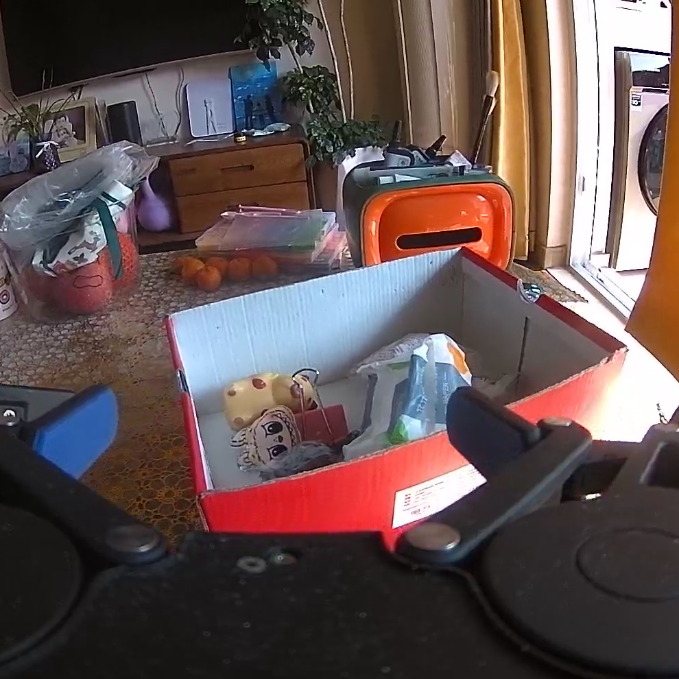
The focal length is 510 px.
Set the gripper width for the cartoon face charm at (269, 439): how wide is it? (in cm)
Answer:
approx. 3.4 cm
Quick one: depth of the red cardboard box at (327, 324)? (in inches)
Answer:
approx. 17.7 in
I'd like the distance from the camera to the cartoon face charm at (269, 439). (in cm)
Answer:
approx. 36.5 cm
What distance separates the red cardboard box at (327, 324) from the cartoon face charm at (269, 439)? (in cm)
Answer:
approx. 12.5 cm
